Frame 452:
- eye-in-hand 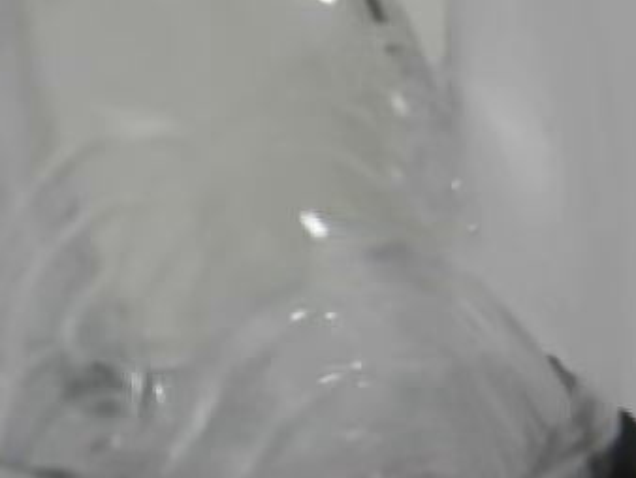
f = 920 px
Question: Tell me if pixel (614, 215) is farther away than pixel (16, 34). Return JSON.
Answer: {"answer": true}

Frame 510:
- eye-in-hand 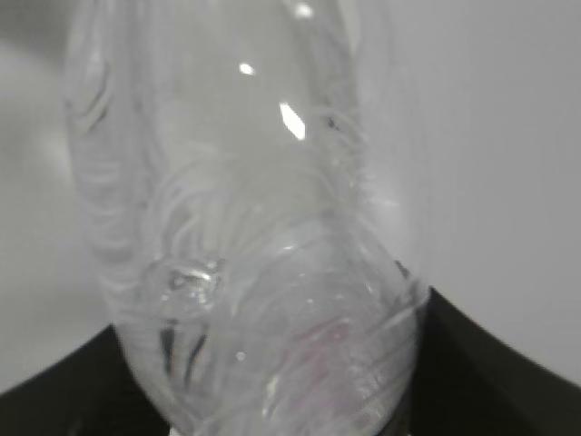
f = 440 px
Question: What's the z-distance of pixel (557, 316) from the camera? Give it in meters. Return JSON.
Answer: {"answer_m": 0.275}

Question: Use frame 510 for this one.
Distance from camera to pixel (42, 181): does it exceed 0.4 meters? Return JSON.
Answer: {"answer": false}

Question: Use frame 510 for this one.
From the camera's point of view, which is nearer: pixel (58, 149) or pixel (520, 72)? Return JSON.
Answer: {"answer": "pixel (58, 149)"}

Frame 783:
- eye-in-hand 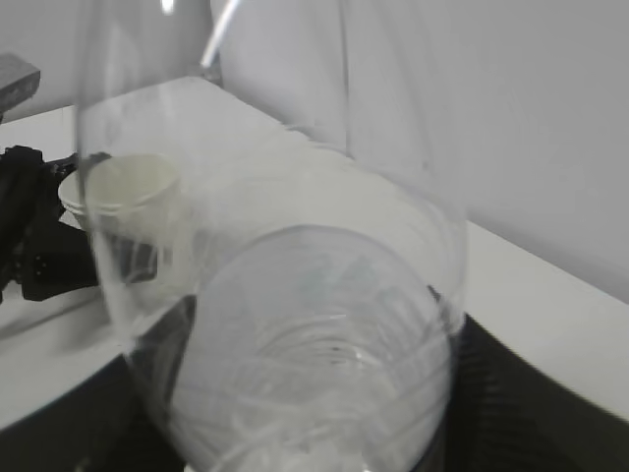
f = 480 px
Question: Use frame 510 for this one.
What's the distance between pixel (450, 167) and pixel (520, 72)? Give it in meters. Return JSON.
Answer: {"answer_m": 0.075}

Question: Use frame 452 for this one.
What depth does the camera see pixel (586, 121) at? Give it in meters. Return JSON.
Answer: {"answer_m": 0.322}

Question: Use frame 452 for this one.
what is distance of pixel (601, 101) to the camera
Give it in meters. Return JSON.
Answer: {"answer_m": 0.323}

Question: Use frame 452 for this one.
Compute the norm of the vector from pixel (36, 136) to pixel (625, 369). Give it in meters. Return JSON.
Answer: {"answer_m": 0.204}

